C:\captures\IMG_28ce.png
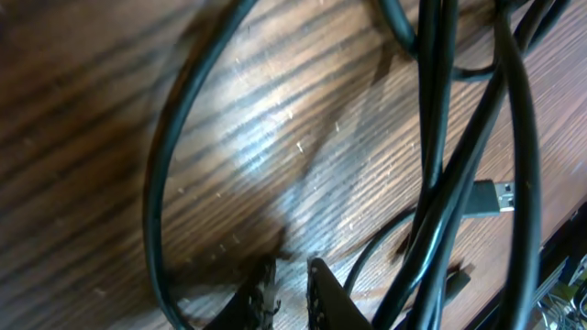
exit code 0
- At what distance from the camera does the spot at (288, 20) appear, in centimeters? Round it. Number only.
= 6
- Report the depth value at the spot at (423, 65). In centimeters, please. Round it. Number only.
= 8
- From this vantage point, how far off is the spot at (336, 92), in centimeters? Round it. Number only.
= 8
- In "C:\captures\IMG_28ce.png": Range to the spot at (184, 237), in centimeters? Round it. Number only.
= 7
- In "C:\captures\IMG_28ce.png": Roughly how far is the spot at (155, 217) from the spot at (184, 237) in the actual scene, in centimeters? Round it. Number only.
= 1
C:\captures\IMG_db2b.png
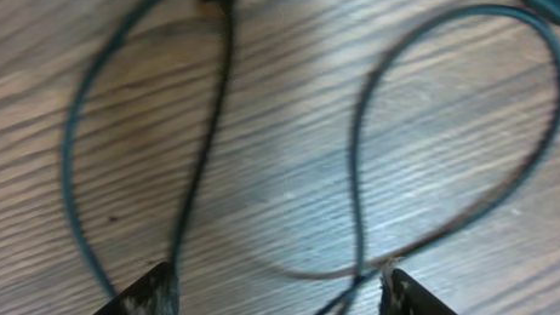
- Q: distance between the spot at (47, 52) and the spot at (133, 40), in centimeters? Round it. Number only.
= 3
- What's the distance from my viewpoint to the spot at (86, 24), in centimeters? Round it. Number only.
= 13
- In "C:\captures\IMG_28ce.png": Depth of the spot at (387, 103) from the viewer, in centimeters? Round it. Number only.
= 9
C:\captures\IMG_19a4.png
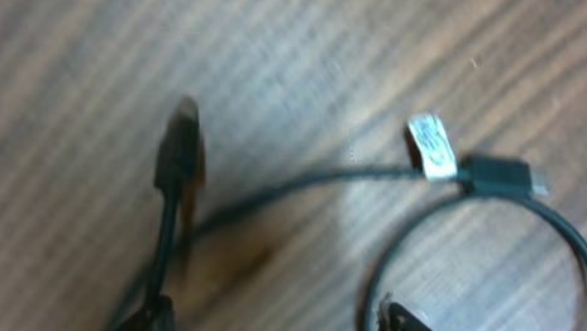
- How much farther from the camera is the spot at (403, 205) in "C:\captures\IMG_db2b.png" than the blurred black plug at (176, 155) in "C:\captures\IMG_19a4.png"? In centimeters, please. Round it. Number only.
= 3
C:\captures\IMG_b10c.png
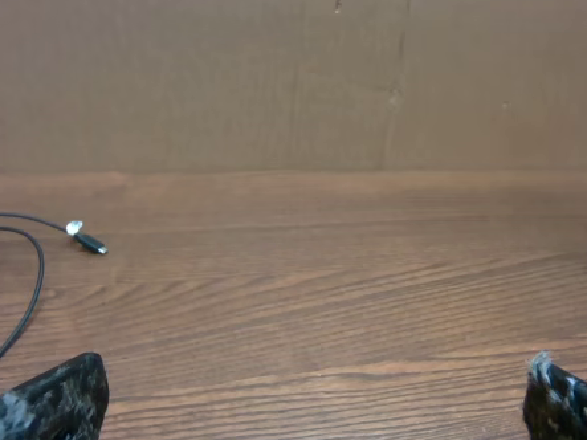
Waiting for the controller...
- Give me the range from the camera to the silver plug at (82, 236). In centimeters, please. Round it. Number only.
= 43
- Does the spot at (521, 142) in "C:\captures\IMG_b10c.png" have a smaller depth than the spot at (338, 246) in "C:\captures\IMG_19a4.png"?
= No
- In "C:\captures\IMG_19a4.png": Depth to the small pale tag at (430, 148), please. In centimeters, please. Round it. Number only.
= 13
